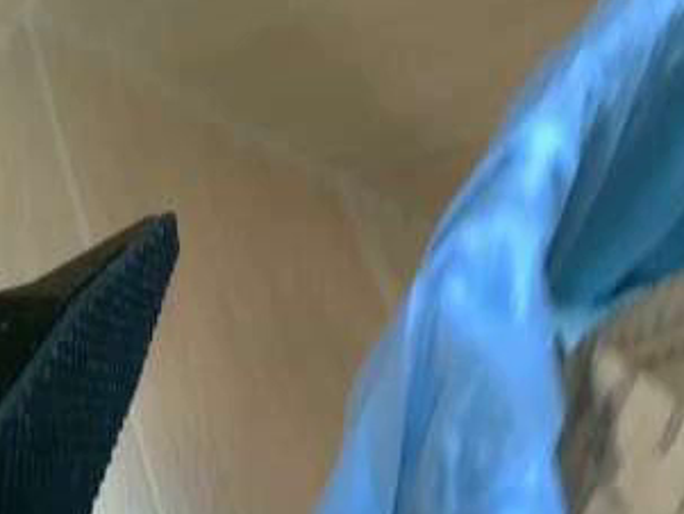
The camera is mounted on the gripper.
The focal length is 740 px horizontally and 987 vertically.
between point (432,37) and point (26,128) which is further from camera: Point (432,37).
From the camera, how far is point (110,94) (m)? 0.431 metres.
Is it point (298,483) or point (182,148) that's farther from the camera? Point (182,148).
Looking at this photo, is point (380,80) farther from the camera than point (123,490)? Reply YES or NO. YES.
